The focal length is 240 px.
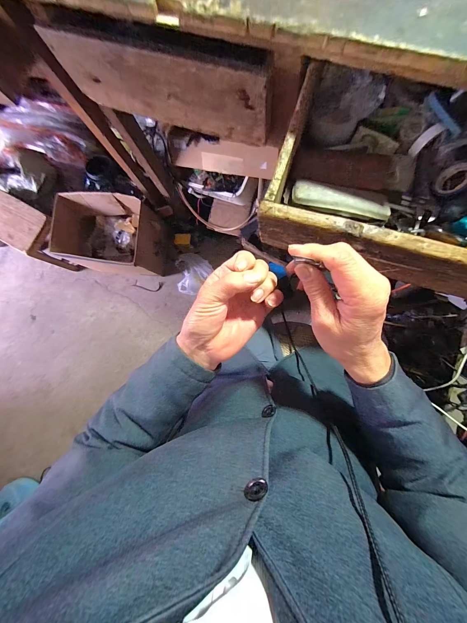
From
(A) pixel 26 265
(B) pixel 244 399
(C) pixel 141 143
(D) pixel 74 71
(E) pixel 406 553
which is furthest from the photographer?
(A) pixel 26 265

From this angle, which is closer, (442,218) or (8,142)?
(442,218)

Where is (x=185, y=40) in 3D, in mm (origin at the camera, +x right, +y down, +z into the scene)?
(-67, -378, 333)

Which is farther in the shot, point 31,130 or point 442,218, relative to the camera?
point 31,130

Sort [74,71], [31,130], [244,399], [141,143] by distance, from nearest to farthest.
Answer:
1. [244,399]
2. [74,71]
3. [141,143]
4. [31,130]

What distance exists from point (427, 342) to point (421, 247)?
0.654m

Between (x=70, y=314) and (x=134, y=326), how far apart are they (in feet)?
1.069

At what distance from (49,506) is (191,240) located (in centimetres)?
101.9

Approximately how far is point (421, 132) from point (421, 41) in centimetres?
18.2

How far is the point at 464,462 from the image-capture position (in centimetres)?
25.9

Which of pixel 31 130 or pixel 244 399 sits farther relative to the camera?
pixel 31 130

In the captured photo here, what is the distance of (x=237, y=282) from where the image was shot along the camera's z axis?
0.781 feet

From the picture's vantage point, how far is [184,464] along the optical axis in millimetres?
235

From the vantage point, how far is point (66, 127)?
0.953 meters

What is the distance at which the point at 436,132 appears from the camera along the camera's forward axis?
0.361 meters

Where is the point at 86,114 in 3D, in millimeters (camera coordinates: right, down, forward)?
(-389, -520, 628)

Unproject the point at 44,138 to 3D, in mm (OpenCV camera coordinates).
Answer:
(-757, -691, 951)

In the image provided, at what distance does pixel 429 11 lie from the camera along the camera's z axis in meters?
0.236

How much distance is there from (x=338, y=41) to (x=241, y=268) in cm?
26.0

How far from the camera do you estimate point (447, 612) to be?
14.9 centimetres

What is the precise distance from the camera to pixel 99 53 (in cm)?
38.2

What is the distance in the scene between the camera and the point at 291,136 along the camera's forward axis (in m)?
0.335

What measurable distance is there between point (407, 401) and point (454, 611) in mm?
149
